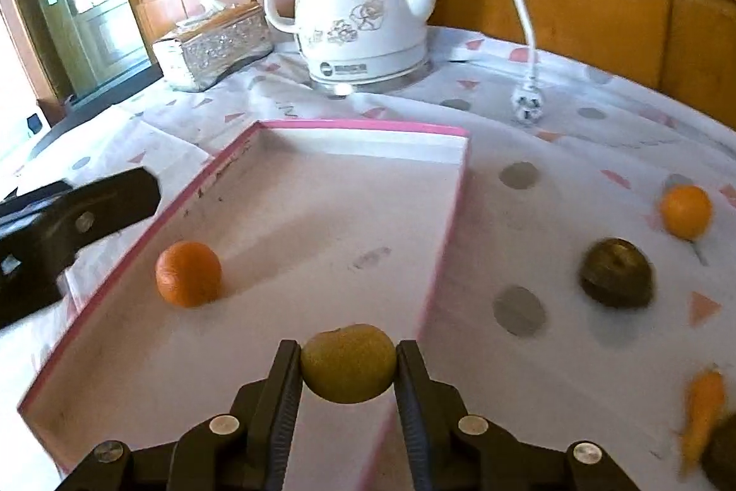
- Which of the white kettle seen at (363, 12) or the small yellowish fruit seen at (350, 366) would a wiper moving downward from the image's top border reach sooner?
= the white kettle
- Suppose a depth sensor read the white kettle seen at (363, 12) as exactly as far away as the smaller orange seen at (189, 269), and the reading for the smaller orange seen at (189, 269) was accurate. Was the reading for the white kettle seen at (363, 12) too high or too low?
= too low
- With a depth crop keeping only points closer than some threshold, which of the smaller orange seen at (189, 269) or the small yellowish fruit seen at (350, 366) could be kept while the other is removed?
= the small yellowish fruit
- Which has less clearance from the photo's top edge, the small yellowish fruit seen at (350, 366) or the smaller orange seen at (189, 269)?
= the smaller orange
- After a horizontal flip of the picture, would the smaller orange seen at (189, 269) sit further to the left or right than the small yellowish fruit seen at (350, 366)?
= right
- In a top-to-bottom list of what's in the photo, would the white kettle seen at (363, 12) be placed ahead of the smaller orange seen at (189, 269)?
= yes
